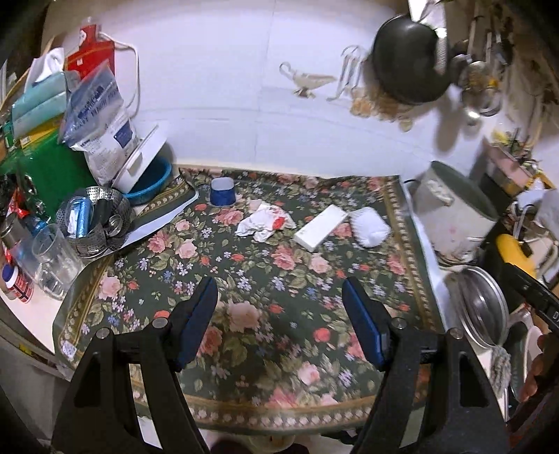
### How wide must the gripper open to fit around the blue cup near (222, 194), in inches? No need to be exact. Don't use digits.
two inches

